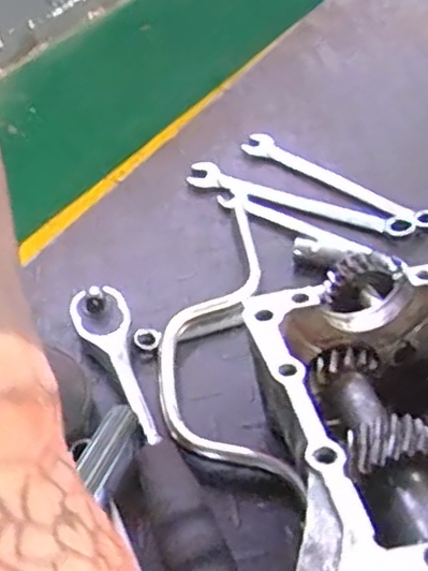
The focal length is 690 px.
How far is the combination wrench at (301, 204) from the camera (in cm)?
58.8
